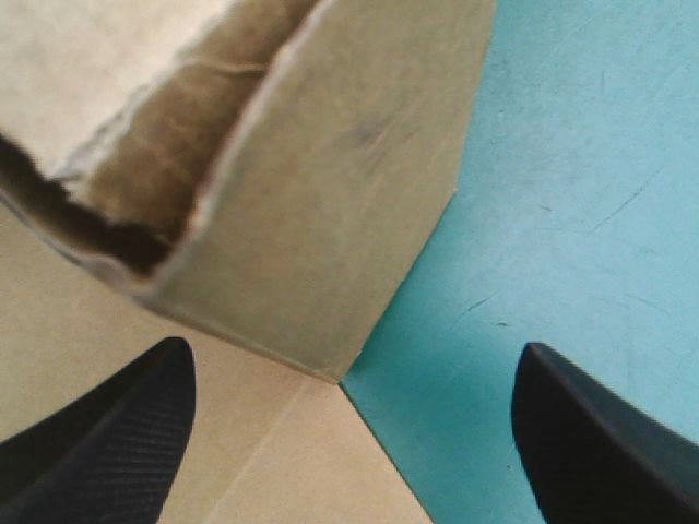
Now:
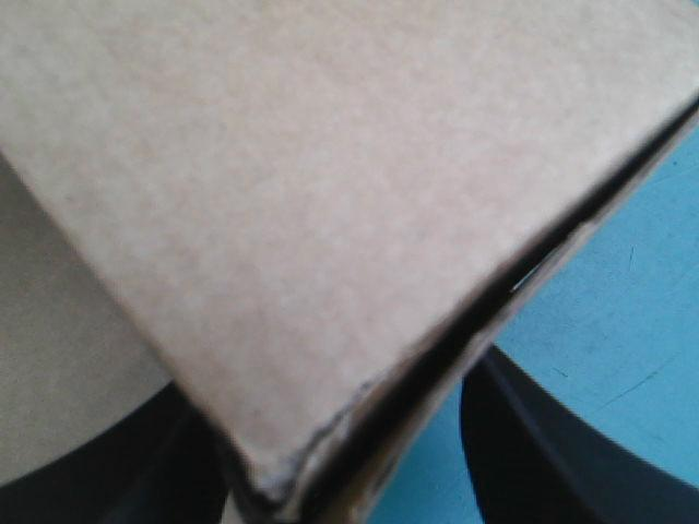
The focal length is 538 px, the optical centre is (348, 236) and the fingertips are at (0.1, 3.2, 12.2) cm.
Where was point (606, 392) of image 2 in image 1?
[593, 217]
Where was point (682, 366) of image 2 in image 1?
[667, 178]
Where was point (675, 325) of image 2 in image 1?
[656, 140]
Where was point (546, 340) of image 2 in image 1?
[526, 179]
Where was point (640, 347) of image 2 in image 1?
[622, 168]
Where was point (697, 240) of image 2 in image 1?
[670, 48]
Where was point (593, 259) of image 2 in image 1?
[564, 90]
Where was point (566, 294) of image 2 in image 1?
[540, 131]
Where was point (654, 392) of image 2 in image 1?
[643, 208]
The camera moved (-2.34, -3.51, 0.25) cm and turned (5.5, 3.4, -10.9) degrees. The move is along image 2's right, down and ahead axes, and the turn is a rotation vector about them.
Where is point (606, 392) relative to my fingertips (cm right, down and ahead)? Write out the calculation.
Same point in image 1: (593, 217)
Lens distortion: small
Without the rotation = (593, 217) rotated by (-5.5, -3.4, 10.9) degrees = (551, 311)
Disparity in y = 311 - 392 = -81 px
Pixels from centre = 311 - 236 = 75 px
Depth = (focal length * move down - pixels from centre * move ahead) / disparity = (538 * (-3.51) - 75 * 0.25) / (-81) = (-1888.38 - 18.75) / (-81) = -1907.13 / (-81) = 23.5 cm
Right of the camera = (x - centre x) * depth / focal length = (606 - 348) * 23.5 / 538 = 11.3 cm
Down from the camera = (y - centre y) * depth / focal length = (392 - 236) * 23.5 / 538 = 6.8 cm
Offset = (right, down, depth) - fingertips = (11.3, 6.8, 23.5) - (0.1, 3.2, 12.2) = (11.2, 3.6, 11.3) cm
Would the fingertips close on that exact spot? no
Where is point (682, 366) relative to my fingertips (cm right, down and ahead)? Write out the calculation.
Same point in image 1: (667, 178)
Lens distortion: small
Without the rotation = (667, 178) rotated by (-5.5, -3.4, 10.9) degrees = (625, 287)
Disparity in y = 287 - 366 = -79 px
Pixels from centre = 287 - 236 = 51 px
Depth = (focal length * move down - pixels from centre * move ahead) / disparity = (538 * (-3.51) - 51 * 0.25) / (-79) = (-1888.38 - 12.75) / (-79) = -1901.13 / (-79) = 24.1 cm
Right of the camera ~ 14.8 cm
Down from the camera ~ 5.7 cm
Offset = (right, down, depth) - fingertips = (14.8, 5.7, 24.1) - (0.1, 3.2, 12.2) = (14.7, 2.5, 11.9) cm
Would the fingertips close on that exact spot? no
